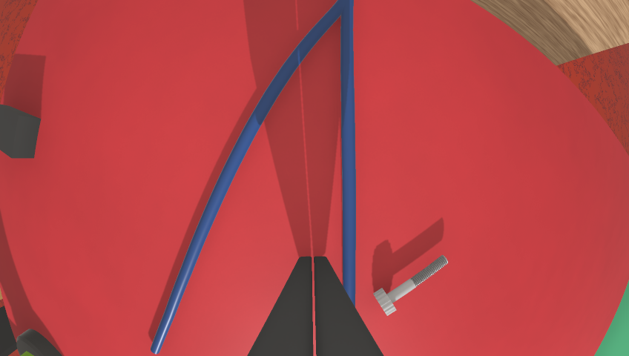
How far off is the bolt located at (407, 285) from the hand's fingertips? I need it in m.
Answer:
~0.050 m
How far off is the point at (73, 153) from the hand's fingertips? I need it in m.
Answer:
~0.155 m
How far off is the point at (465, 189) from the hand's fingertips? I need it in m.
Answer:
~0.091 m
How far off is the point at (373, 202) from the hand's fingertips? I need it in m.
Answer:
~0.041 m
